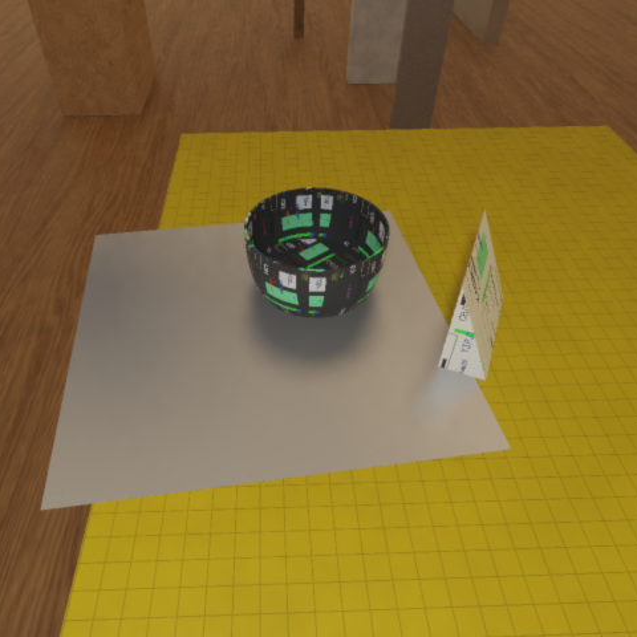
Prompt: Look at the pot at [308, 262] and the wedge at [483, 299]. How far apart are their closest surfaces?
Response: 83 millimetres

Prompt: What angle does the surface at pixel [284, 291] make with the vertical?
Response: 6 deg

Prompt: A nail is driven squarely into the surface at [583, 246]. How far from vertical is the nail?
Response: 0 deg

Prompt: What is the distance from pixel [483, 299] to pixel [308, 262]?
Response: 205 millimetres

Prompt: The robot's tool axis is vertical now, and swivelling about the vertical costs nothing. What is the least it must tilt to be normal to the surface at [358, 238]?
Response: 79 deg

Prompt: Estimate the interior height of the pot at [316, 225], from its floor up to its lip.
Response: 66 millimetres

